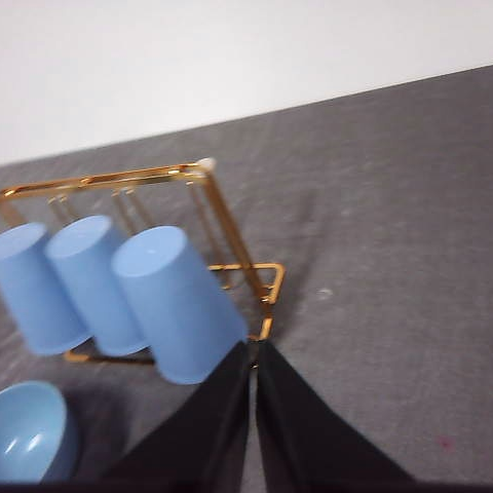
How far left or right of the fingertips is the bowl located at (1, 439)?
(A) 22.0 cm right (B) 22.0 cm left
B
Distance from the jaw tips to the bowl along the approach axis?
(A) 13.3 cm (B) 21.7 cm (C) 8.2 cm (D) 5.0 cm
B
Before grasping, in my camera's picture, do I need to go up or down to point straight at the bowl?
(A) up (B) down
B
